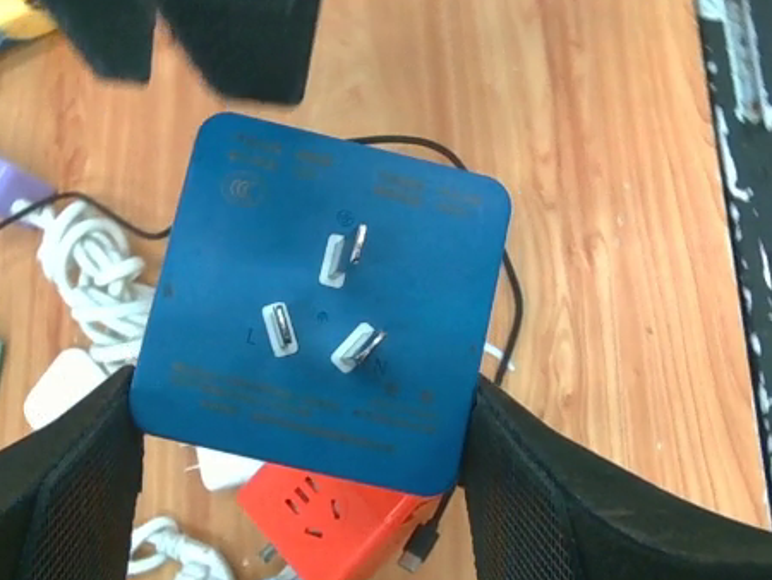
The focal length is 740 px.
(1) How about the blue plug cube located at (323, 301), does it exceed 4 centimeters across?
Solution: Yes
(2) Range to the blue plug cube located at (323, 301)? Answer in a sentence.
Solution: The blue plug cube located at (323, 301) sits 13.1 centimeters from the camera.
